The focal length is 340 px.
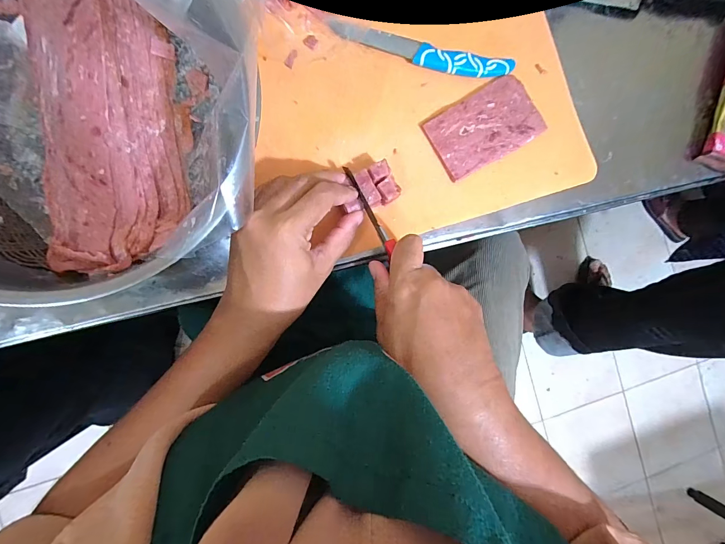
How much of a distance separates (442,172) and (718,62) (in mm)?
343

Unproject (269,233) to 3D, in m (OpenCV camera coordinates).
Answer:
(-0.063, -0.026, 0.232)

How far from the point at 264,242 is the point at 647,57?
43.4cm

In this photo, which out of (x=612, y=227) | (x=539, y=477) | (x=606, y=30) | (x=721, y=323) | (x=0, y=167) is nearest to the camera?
(x=539, y=477)

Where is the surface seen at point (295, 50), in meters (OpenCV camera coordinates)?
(-0.060, -0.196, 0.304)

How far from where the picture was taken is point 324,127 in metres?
0.31

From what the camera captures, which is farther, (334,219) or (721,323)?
(721,323)

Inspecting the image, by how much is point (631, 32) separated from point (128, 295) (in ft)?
1.79

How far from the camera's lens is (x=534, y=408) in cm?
109.0

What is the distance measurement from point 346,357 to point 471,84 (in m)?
0.28

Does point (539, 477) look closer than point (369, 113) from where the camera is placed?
Yes

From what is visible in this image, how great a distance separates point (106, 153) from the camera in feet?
0.81

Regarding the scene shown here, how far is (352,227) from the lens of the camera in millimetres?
293

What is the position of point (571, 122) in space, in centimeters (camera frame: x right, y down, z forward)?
(20.3, -14.5, 33.6)

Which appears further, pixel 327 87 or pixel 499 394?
pixel 327 87

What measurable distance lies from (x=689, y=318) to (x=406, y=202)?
63.2 cm

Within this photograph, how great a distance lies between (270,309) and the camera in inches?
9.91

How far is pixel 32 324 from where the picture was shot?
27.3 cm

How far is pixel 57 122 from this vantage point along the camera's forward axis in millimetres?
247

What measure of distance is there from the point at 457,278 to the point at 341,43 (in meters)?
0.33

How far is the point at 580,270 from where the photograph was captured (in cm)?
110.6

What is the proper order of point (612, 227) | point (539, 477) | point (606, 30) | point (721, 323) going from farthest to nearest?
point (612, 227)
point (721, 323)
point (606, 30)
point (539, 477)

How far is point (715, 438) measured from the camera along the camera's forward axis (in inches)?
47.62
